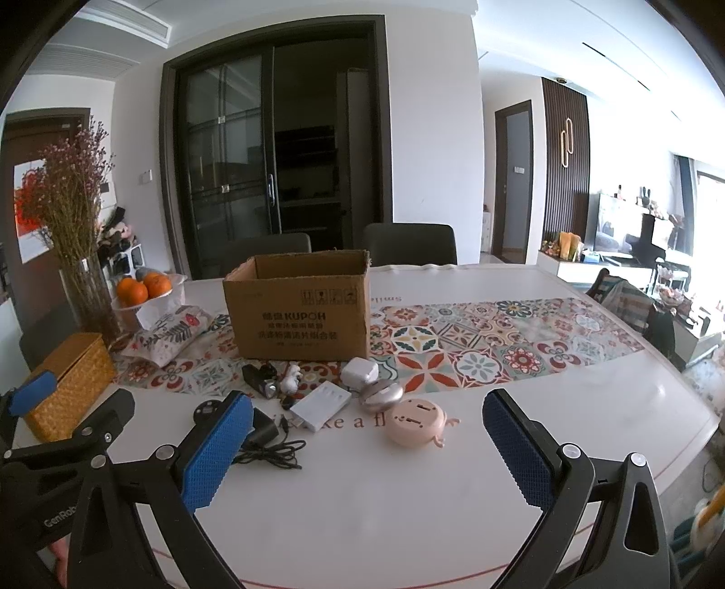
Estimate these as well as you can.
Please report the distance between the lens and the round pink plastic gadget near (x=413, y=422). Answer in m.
From the lens, the round pink plastic gadget near (x=413, y=422) is about 0.294 m away.
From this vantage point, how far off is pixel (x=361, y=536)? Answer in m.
The estimated depth of pixel (x=361, y=536) from the camera is 0.202 m.
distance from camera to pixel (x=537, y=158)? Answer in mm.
Along the camera's viewing axis, pixel (x=537, y=158) is 2216 mm out.
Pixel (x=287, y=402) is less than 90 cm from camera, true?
Yes.
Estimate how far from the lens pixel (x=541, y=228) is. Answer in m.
Along the camera's viewing axis, pixel (x=541, y=228) is 2.415 m out.
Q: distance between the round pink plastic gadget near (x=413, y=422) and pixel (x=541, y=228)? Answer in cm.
The vector from the round pink plastic gadget near (x=413, y=422) to pixel (x=541, y=228) has a length of 293.9 cm.
